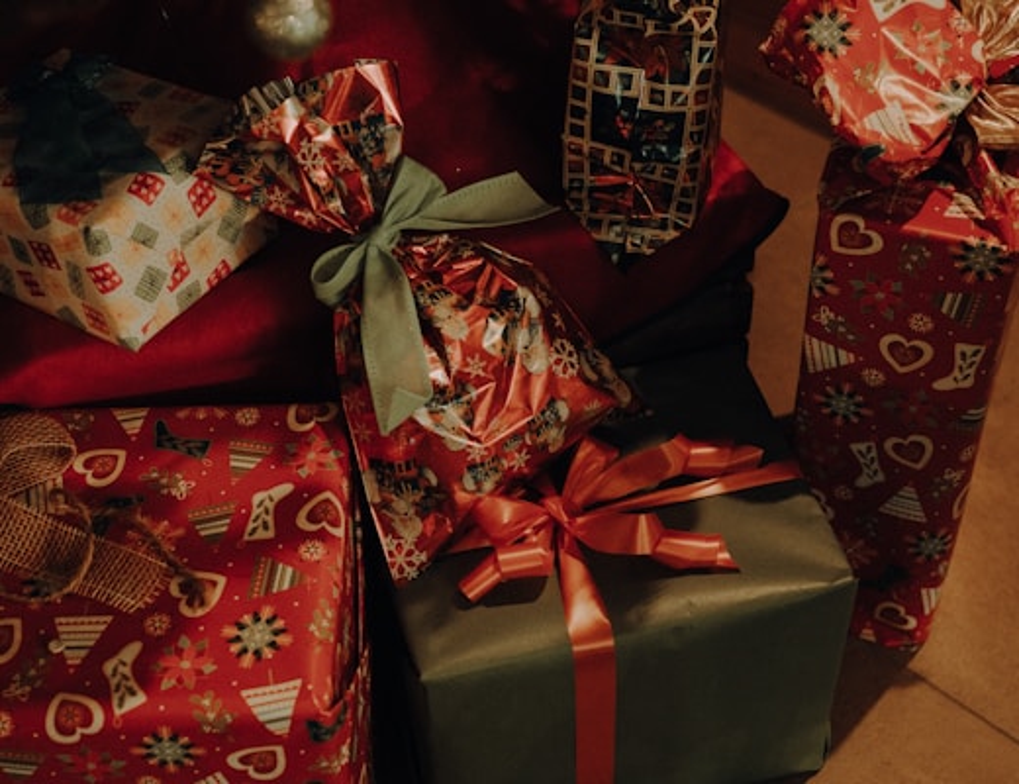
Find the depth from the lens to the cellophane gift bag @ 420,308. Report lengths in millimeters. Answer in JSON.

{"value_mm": 1195}

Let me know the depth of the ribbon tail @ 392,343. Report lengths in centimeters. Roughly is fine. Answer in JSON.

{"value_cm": 117}

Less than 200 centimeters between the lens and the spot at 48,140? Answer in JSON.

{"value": true}

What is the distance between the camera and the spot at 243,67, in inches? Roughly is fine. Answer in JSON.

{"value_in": 52}

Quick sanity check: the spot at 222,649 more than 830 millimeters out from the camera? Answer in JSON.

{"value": true}

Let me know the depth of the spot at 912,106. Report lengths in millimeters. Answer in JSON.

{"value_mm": 1123}

